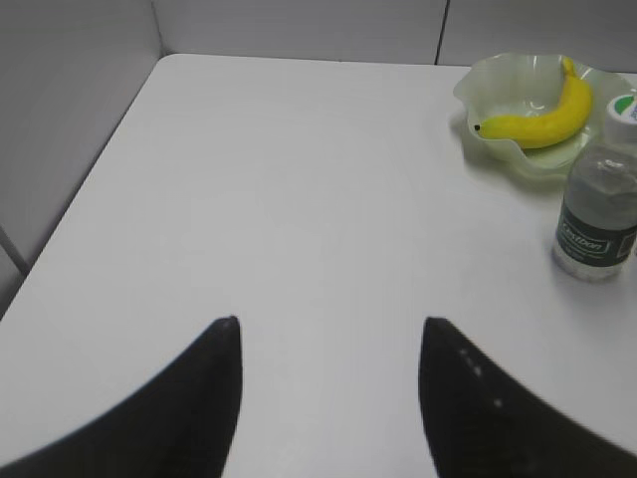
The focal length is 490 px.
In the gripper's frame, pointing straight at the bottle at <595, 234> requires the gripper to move down.
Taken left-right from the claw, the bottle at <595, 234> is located 0.221 m to the right.
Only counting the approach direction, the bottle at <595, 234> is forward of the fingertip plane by 0.274 m.
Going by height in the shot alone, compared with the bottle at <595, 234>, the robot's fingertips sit lower.
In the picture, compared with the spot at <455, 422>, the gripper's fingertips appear higher.
